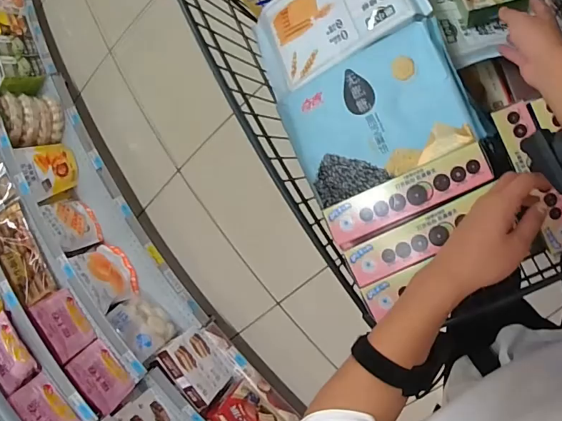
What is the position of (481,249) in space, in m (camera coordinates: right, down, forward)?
(0.180, 0.037, 0.367)

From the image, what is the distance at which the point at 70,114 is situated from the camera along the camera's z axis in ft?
5.53

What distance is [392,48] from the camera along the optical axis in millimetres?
530

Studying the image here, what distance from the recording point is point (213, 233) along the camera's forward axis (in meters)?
1.68

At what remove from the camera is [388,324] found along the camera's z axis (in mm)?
399

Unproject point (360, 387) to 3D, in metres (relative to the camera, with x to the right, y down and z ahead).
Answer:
(0.064, 0.166, 0.385)

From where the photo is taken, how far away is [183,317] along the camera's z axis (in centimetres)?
163.6

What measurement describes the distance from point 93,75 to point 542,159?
1.80 m

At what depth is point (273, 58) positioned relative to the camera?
648 millimetres

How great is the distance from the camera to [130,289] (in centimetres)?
165.0

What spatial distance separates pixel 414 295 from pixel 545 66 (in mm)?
266

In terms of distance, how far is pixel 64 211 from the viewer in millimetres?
1592

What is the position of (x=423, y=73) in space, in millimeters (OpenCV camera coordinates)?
(174, -175, 515)

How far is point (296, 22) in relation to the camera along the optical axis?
1.992 ft

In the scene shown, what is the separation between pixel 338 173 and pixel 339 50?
0.17 m
